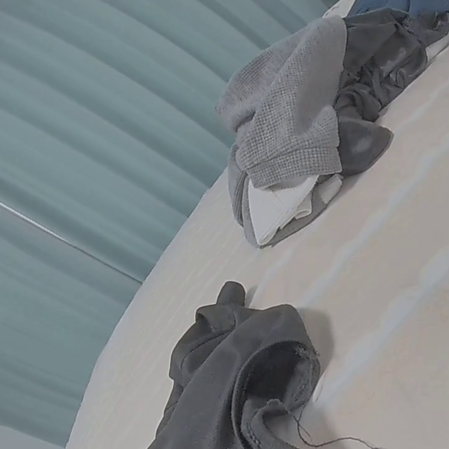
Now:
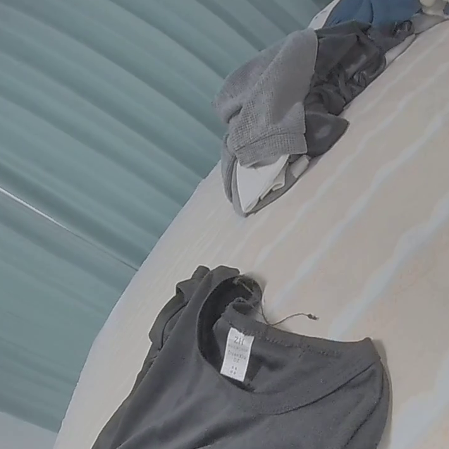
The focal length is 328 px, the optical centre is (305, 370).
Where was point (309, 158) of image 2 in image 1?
[343, 178]
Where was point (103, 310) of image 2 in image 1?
[106, 324]
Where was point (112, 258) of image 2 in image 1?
[113, 271]
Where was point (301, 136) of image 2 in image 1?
[334, 150]
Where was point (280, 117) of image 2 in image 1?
[306, 126]
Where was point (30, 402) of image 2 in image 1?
[35, 417]
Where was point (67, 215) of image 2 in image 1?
[66, 228]
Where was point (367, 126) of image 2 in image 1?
[424, 141]
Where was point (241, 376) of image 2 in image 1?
out of view
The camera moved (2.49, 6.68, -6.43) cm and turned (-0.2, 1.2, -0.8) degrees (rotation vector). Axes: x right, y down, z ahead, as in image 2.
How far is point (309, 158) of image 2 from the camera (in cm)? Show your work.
In image 1: (343, 178)
Lens distortion: too large to triangulate
Depth ≈ 33.2 cm
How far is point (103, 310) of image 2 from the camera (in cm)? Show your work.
In image 1: (106, 324)
Lens distortion: too large to triangulate
Depth ≈ 167.5 cm
